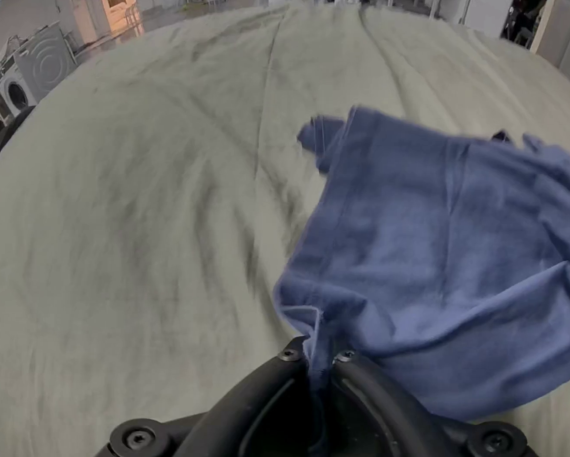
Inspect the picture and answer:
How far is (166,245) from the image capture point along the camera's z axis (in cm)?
16.3

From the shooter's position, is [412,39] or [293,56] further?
[412,39]

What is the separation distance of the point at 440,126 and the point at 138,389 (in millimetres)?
338

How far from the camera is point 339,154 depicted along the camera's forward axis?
0.562ft

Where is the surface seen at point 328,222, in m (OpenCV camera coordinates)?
(0.028, -0.004, 0.155)

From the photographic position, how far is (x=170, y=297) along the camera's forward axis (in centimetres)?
14.5

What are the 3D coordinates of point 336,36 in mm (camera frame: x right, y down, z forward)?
(80, -347, 355)

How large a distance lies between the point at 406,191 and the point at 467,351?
4.46 inches

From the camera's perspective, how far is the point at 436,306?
4.60 inches

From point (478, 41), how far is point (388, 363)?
0.86 metres

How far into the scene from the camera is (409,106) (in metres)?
0.23

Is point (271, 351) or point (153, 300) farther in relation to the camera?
point (153, 300)

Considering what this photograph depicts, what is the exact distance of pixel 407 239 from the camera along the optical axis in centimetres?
14.3

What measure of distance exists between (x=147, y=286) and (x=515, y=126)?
1.446ft

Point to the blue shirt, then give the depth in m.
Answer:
(484, 256), 0.125 m

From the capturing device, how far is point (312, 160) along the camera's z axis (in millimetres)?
191

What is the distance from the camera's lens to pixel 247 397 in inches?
2.52

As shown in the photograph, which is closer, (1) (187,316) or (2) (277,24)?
(1) (187,316)
